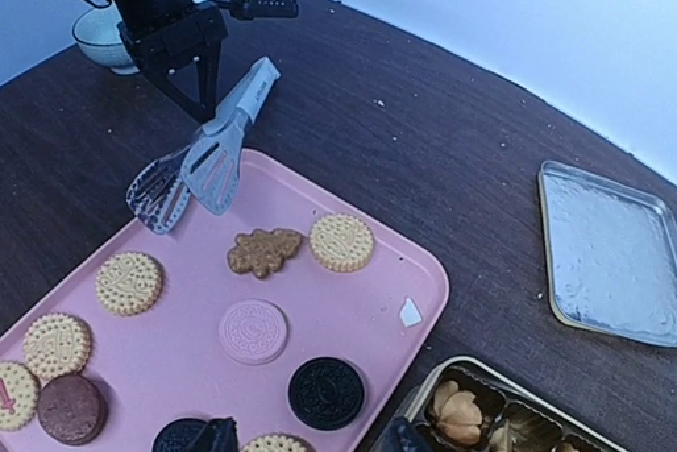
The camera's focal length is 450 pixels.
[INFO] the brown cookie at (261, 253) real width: 49 millimeters
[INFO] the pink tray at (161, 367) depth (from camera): 262 millimeters
